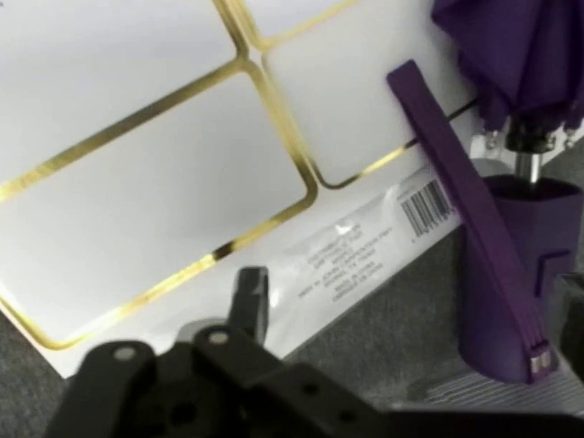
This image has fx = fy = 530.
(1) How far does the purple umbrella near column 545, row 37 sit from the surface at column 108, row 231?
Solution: 14.4 cm.
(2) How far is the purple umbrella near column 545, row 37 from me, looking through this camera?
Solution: 14.8 cm.
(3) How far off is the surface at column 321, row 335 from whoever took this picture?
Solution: 20.8 cm.
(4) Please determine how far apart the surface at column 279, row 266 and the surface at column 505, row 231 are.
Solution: 8.2 cm.
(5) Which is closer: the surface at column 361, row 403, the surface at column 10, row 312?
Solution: The surface at column 361, row 403.
